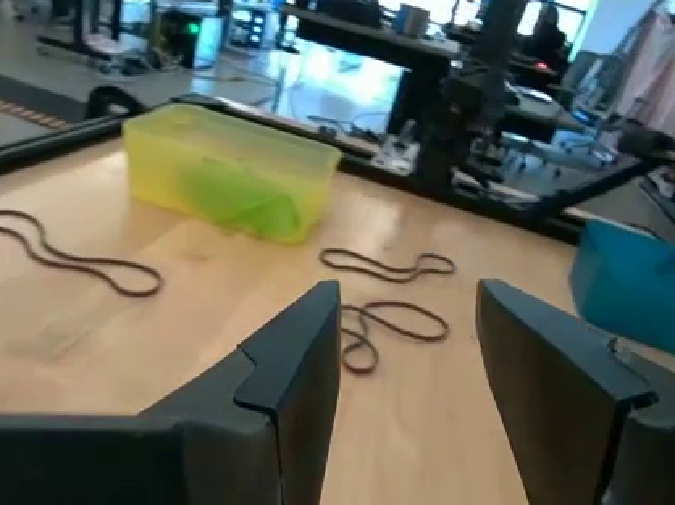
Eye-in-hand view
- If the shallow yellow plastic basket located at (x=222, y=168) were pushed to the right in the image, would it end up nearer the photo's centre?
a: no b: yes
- b
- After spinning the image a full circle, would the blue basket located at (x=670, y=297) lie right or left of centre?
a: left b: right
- b
